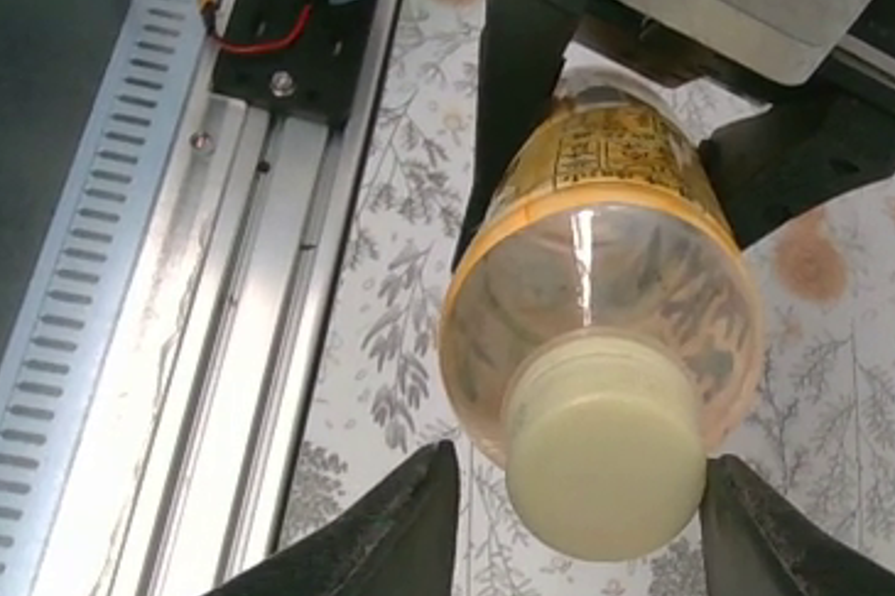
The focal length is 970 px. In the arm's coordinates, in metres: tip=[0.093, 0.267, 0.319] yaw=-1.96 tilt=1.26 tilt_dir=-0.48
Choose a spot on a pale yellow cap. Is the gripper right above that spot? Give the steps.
Pale yellow cap: pixel (609, 464)
Where the gripper would land: (577, 473)
Gap right in the image: about 0.002 m
Gap up in the image: about -0.002 m
Image right, in the arm's axes = (cos(yaw), sin(yaw)) = (cos(-1.96), sin(-1.96)) = (-0.379, -0.925)
Image up, in the arm's axes = (-sin(yaw), cos(yaw)) = (0.925, -0.379)
Move = gap right * image right + gap up * image up = 0.002 * (-0.379, -0.925) + (-0.002) * (0.925, -0.379) = (-0.003, -0.001) m
New position = tip + move = (0.093, 0.267) + (-0.003, -0.001) = (0.090, 0.266) m
Distance to move = sqrt((-0.003)^2 + (-0.001)^2) = 0.003 m
Lined up (within 0.02 m)? 0.003 < 0.02, so yes
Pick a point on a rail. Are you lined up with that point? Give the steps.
Rail: pixel (167, 256)
Where the gripper would land: (577, 473)
Gap right in the image: about -0.119 m
Gap up in the image: about 0.174 m
Image right, in the arm's axes = (cos(yaw), sin(yaw)) = (cos(-1.96), sin(-1.96)) = (-0.379, -0.925)
Image up, in the arm's axes = (-sin(yaw), cos(yaw)) = (0.925, -0.379)
Move = gap right * image right + gap up * image up = -0.119 * (-0.379, -0.925) + 0.174 * (0.925, -0.379) = (0.206, 0.044) m
New position = tip + move = (0.093, 0.267) + (0.206, 0.044) = (0.299, 0.311) m
Distance to move = sqrt(0.206^2 + 0.044^2) = 0.211 m
Lined up (within 0.02 m)? 0.211 >= 0.02, so no
